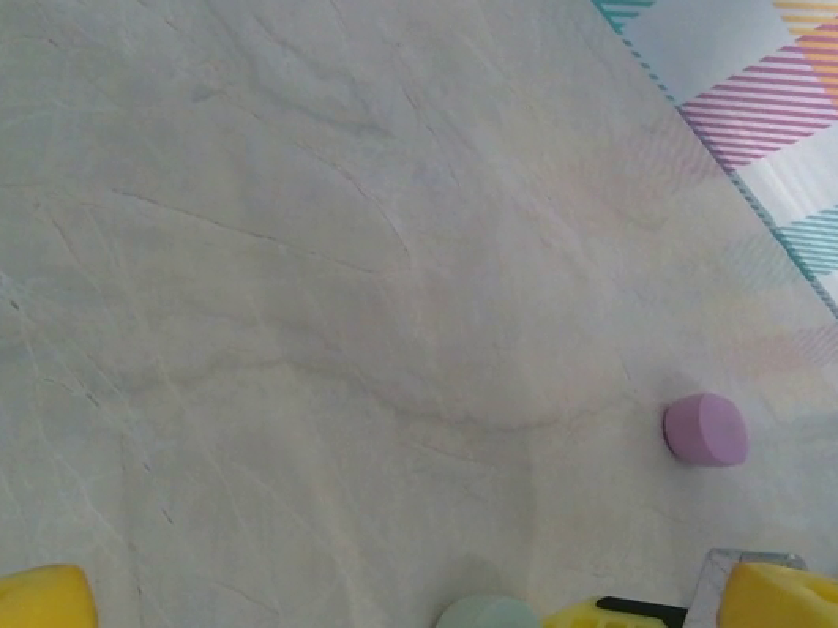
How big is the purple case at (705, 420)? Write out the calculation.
Physical size ≈ 4.1 cm
Opposite edges: (705, 393), (705, 466)
Apparent size = 466 - 393 = 73 px
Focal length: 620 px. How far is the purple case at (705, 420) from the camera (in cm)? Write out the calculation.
Distance = focal length · physical size / apparent size = 620 · 4.1 / 73 = 34.8 cm
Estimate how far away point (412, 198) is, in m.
0.27
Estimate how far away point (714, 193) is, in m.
0.49
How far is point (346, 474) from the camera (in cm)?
22.1
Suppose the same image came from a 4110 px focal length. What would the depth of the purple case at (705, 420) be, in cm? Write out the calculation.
Distance = focal length · physical size / apparent size = 4110 · 4.1 / 73 = 230.8 cm
